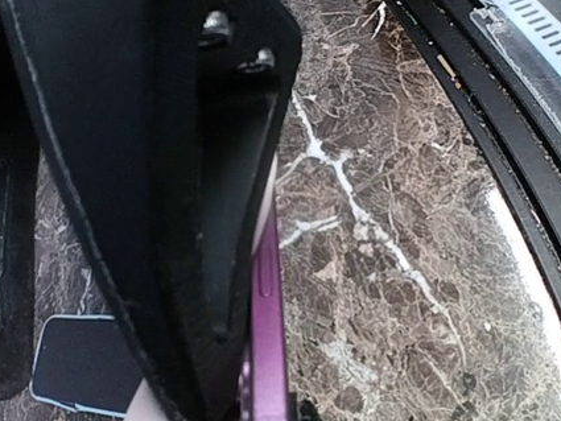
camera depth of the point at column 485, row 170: 28.2 cm
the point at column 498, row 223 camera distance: 26.1 cm
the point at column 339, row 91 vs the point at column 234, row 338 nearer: The point at column 234, row 338
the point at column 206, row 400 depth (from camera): 7.0 cm
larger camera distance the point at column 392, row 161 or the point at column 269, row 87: The point at column 392, row 161
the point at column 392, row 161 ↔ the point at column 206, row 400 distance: 26.9 cm
